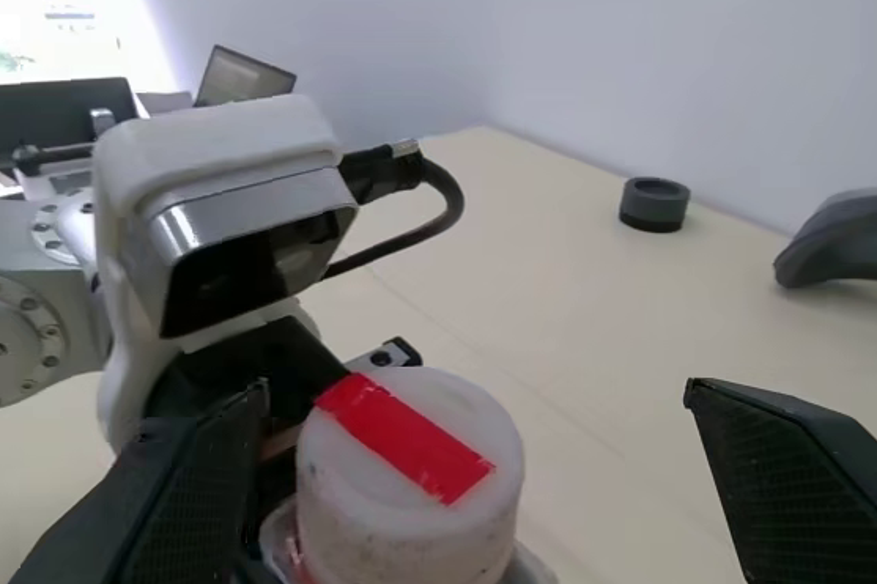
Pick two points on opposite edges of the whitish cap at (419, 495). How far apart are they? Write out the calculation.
Real size ≈ 3.7 cm
Opposite edges: (298, 495), (518, 495)
Size in the image = 518 - 298 = 220 px
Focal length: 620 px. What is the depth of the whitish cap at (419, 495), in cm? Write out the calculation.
Distance = focal length · real size / size in the image = 620 · 3.7 / 220 = 10.4 cm
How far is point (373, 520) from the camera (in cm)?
9.5
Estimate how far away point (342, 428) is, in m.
0.108
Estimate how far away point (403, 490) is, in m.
0.098
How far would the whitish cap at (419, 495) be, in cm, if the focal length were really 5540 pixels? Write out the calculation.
Distance = focal length · real size / size in the image = 5540 · 3.7 / 220 = 93.2 cm
